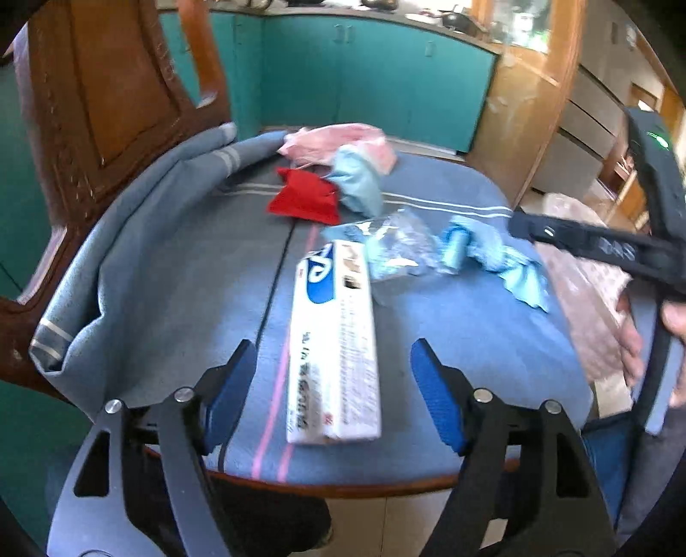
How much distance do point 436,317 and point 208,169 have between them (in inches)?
9.57

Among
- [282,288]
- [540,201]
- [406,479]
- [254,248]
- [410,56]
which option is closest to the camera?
[406,479]

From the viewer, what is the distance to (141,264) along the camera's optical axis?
0.156m

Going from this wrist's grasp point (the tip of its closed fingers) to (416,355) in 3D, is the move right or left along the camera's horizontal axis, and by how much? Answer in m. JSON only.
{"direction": "right", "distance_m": 0.037}

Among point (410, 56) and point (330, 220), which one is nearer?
point (330, 220)

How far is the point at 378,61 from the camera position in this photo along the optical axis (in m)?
1.030

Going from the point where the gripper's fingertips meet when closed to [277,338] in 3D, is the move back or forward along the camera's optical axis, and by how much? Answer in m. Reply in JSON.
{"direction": "forward", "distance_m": 0.041}

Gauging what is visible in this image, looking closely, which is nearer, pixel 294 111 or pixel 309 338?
pixel 309 338

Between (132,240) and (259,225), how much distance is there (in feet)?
0.410

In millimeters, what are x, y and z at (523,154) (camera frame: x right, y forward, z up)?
(850, 844, 539)

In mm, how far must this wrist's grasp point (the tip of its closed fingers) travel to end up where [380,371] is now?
50

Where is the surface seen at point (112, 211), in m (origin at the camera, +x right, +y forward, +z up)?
(-0.144, 0.124, 0.042)

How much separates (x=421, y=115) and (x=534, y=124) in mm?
693

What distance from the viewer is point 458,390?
2.94 inches

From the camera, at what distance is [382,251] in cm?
18.7

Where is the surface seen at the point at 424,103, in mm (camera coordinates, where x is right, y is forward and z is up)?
(525, 1196, 975)

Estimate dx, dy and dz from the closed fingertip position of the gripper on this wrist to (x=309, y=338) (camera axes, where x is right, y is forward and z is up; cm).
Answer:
(-1.2, 1.5, -0.1)

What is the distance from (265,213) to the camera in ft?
0.837

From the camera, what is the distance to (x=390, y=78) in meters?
1.105

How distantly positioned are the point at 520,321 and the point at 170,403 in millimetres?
244

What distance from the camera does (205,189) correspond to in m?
0.227

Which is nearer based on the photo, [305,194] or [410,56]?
[305,194]

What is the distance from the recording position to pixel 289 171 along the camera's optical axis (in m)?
0.256

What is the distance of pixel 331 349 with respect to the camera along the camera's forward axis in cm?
13.1

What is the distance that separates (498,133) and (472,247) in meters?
1.337

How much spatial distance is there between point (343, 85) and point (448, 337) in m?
1.471

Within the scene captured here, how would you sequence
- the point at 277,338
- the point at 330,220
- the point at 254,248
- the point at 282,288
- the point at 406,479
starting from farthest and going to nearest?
the point at 330,220 > the point at 254,248 > the point at 282,288 > the point at 277,338 > the point at 406,479
